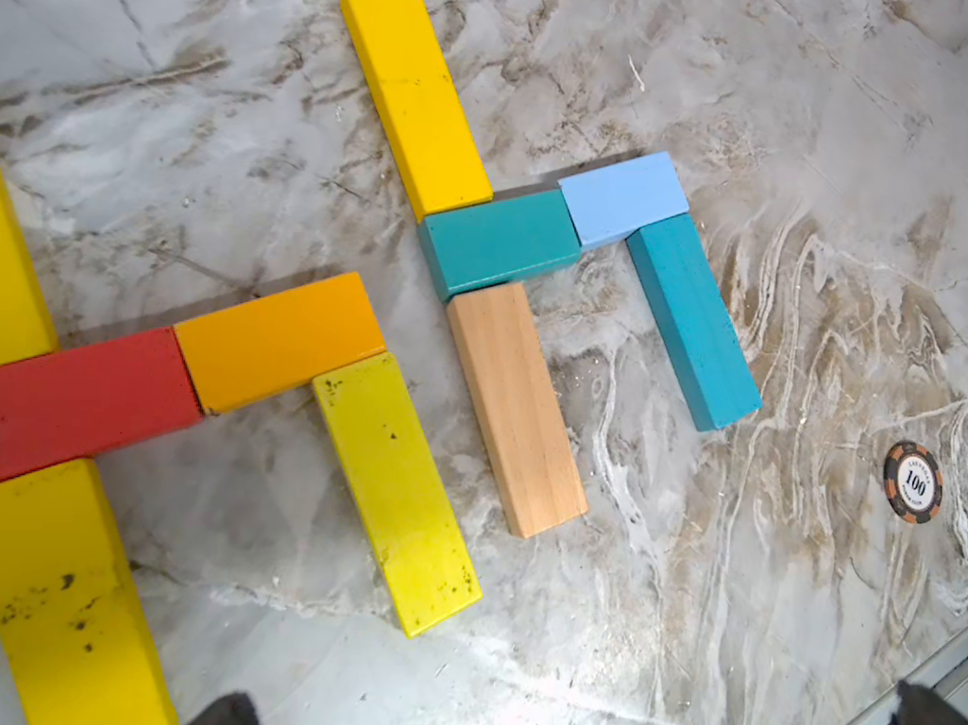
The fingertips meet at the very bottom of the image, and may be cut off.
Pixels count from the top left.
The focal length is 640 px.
Gripper pointing at the teal block at [498, 241] with under 10 mm of offset from its axis?
no
From the wrist camera view, is the long yellow block at [416, 97] on the gripper's left side?
yes
Estimate how far the red block at [62, 407] sits to the left or right of the gripper tips. Tell me briefly.
Roughly 150 mm left for the red block at [62, 407].
Is moving up or moving down in the wrist cam view what aims the gripper at the long yellow block at [416, 97]? Answer in a sentence.
Move the hand up.
What advance is still needed to bring the fingertips level with the teal block at [498, 241]? Tell me briefly.
Around 181 mm forward.
